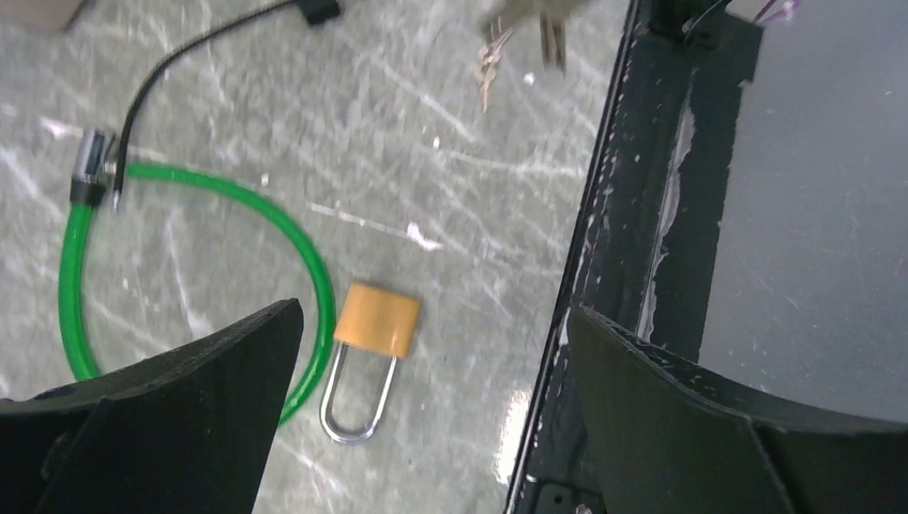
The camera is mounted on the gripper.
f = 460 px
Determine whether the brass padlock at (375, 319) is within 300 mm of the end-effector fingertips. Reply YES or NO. YES.
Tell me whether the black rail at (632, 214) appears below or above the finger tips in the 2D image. Above.
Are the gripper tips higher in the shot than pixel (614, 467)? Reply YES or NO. YES.
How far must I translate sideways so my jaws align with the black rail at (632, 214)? 160 mm right.
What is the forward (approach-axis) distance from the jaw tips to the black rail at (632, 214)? 204 mm.
